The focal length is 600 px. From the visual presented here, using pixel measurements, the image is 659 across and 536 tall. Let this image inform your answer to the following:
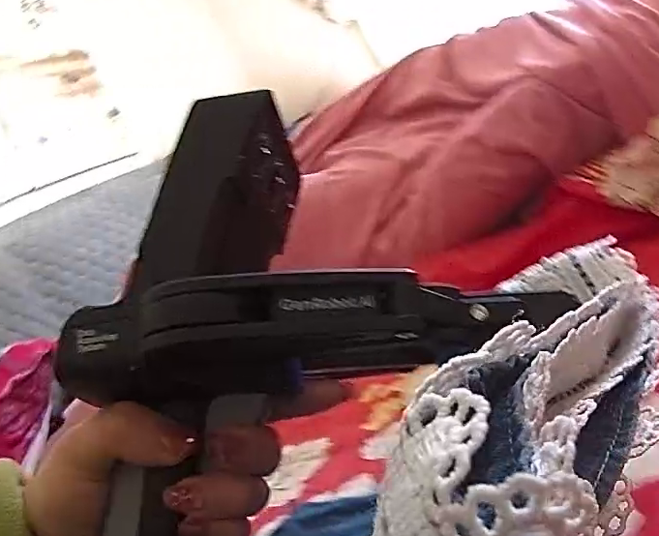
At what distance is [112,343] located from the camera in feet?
0.62

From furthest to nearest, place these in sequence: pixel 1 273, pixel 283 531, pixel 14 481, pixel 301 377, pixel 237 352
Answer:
pixel 1 273 > pixel 283 531 > pixel 14 481 > pixel 301 377 > pixel 237 352

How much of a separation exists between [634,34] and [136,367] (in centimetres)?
55.3

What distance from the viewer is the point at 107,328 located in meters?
0.19

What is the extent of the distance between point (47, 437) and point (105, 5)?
2109mm

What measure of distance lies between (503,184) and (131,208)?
1.54 m

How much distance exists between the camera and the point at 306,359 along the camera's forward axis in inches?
7.15

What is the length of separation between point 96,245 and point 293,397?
163.6cm

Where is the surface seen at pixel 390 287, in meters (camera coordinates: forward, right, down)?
(0.170, 0.017, 0.006)

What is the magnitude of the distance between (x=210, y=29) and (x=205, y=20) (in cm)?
6.2

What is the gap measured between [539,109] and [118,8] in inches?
98.57

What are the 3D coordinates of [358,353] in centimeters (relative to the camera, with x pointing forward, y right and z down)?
(17.8, 0.9, 2.6)

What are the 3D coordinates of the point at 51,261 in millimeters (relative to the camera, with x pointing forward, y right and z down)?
(1541, -776, -56)

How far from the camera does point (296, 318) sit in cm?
17.0

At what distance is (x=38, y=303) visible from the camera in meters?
1.43

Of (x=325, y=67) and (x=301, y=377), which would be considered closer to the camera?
(x=301, y=377)

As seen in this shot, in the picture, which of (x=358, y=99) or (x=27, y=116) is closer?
(x=358, y=99)

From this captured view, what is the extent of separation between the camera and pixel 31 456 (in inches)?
36.64

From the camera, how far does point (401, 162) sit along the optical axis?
726mm

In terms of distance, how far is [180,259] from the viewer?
19.8 centimetres

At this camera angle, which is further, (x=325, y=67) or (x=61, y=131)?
(x=325, y=67)

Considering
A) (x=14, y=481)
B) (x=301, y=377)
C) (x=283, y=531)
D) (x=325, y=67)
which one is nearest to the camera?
(x=301, y=377)

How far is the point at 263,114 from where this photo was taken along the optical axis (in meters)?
0.22
